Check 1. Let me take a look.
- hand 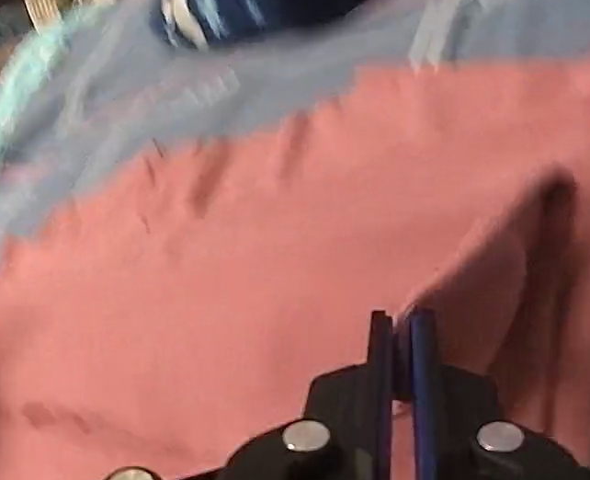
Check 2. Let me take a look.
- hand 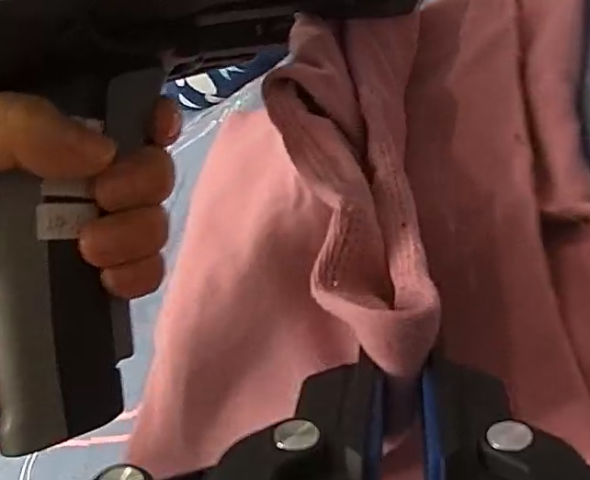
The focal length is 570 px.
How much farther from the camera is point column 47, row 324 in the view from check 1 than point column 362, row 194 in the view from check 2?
0.179 metres
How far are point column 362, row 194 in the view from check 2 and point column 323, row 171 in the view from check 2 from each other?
0.012 metres
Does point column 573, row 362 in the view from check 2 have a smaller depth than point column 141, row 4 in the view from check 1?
yes
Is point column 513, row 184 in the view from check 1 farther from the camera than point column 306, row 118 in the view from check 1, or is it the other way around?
point column 306, row 118 in the view from check 1
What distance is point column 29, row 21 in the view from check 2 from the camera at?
0.119 metres
